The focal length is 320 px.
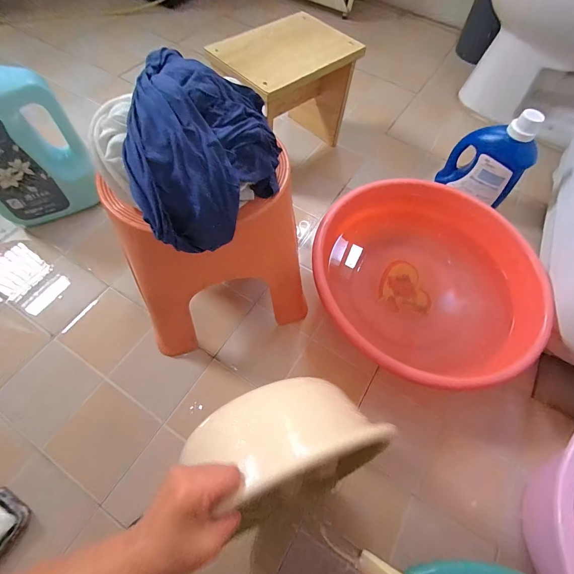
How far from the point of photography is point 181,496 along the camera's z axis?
0.873 feet

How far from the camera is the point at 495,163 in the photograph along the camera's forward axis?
781 mm

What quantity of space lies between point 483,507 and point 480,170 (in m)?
0.75

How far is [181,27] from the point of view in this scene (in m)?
1.44

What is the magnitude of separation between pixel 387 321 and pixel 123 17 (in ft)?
5.70

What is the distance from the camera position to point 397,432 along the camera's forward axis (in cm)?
61.4

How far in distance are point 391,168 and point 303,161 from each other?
27.3cm

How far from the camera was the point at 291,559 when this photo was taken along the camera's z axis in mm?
504

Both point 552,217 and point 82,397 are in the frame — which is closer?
point 82,397

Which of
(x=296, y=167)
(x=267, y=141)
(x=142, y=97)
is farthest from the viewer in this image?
(x=296, y=167)

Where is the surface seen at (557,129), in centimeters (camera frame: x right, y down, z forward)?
(94.4, -55.0, 110.1)

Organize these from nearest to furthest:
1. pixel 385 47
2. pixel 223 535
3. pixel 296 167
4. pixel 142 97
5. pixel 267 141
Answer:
pixel 223 535, pixel 142 97, pixel 267 141, pixel 296 167, pixel 385 47

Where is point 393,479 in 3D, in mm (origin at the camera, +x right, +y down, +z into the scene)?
(196, 354, 579)

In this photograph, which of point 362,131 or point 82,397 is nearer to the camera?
point 82,397

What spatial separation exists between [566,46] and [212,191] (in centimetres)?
127.3

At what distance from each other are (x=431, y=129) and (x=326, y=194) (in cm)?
48.3

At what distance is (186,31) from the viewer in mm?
1437

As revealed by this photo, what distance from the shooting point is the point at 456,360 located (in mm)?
636

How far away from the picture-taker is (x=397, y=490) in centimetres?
57.2

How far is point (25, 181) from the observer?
673mm

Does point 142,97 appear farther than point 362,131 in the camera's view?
No

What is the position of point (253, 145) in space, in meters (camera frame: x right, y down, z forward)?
(-0.041, -0.170, 0.379)

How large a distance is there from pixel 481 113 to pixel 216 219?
1241 millimetres
